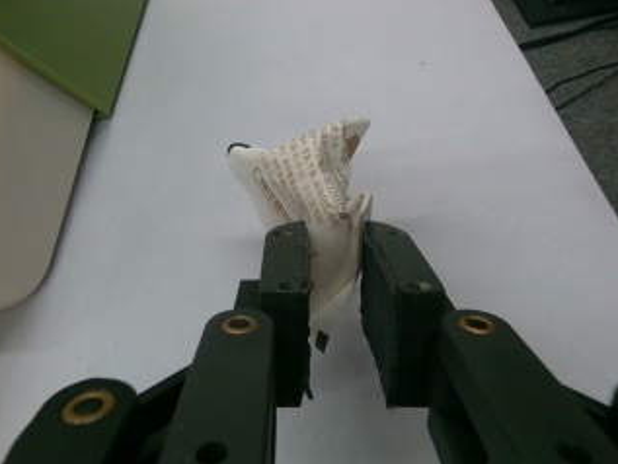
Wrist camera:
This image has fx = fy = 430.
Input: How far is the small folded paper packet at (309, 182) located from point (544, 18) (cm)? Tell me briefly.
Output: The distance is about 133.7 centimetres.
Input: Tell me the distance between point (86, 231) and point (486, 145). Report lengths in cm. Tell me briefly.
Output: Approximately 15.6 centimetres.
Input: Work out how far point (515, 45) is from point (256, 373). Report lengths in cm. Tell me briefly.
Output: I get 18.1 centimetres.
